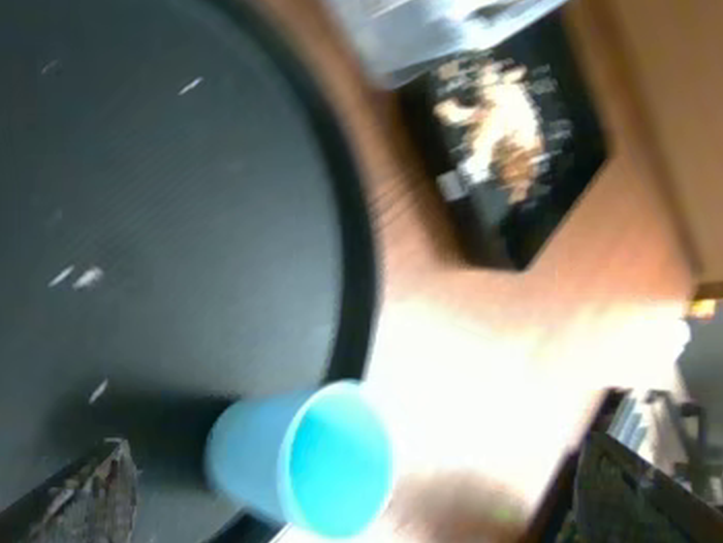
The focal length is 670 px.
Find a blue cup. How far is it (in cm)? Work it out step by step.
Pixel: (333, 453)
Opposite edges: (212, 483), (391, 451)
Span in pixels = sqrt((391 - 212)^2 + (483 - 451)^2) = 182 px
True span: about 10.0 cm
Distance = focal length * true span / span in pixels = 670 * 10.0 / 182 = 36.8 cm
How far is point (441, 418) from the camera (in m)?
0.53
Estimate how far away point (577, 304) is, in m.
0.70
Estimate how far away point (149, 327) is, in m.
0.36
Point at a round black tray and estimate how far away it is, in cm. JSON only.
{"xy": [114, 141], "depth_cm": 36.0}
